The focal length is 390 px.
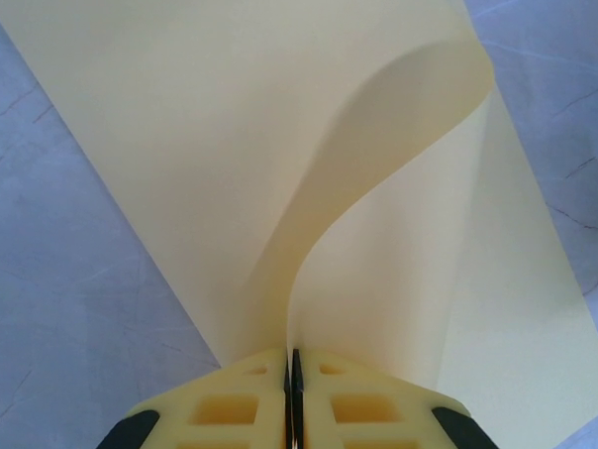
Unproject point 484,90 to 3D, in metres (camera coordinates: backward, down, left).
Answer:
(-0.100, -0.034, -0.048)

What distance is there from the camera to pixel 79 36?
0.253 feet

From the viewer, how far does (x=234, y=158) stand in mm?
87

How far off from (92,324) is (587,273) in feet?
0.43

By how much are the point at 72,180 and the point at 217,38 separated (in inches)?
1.70

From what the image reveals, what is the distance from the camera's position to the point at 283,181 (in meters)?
0.09

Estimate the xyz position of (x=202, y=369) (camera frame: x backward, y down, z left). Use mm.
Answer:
(-90, 34, 22)

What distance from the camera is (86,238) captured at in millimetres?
81

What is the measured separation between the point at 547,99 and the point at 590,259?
0.157 ft

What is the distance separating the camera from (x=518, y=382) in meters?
0.11

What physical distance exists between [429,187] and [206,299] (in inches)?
2.39

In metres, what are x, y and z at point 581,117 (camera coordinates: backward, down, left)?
(-0.108, -0.030, -0.078)

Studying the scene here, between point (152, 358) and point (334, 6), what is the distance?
0.09 metres

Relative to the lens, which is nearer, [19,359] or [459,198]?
[19,359]

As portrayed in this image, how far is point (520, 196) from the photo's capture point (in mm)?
106

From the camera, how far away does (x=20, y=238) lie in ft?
0.26

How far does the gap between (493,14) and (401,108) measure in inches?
1.40

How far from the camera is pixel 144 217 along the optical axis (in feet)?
0.27

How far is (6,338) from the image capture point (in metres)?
0.08
